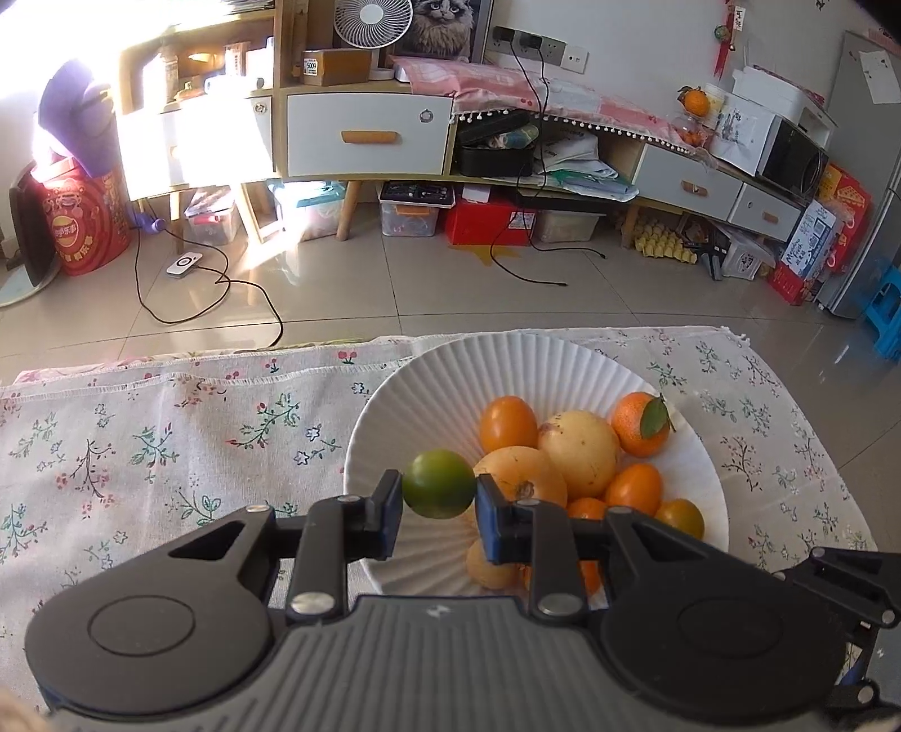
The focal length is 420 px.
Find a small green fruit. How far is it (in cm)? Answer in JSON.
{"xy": [441, 483], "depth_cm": 14.8}
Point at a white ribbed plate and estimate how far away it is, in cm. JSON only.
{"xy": [395, 411], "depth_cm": 21.8}
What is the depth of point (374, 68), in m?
0.786
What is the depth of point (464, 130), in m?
0.825
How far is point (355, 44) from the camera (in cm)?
71.1
